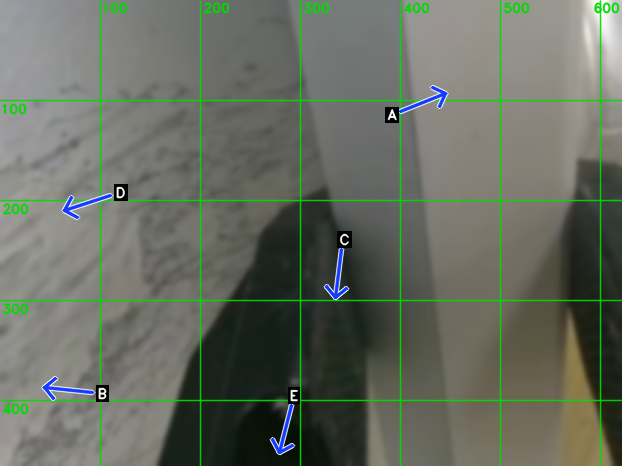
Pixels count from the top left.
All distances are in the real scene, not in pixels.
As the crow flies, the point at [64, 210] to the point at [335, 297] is 0.067 meters.
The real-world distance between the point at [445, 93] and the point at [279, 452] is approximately 0.037 meters.
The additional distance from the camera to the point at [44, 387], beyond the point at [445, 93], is 0.071 meters.
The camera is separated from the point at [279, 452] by 0.067 meters.
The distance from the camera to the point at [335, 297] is 0.082 meters.
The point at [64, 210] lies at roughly 0.129 meters from the camera.
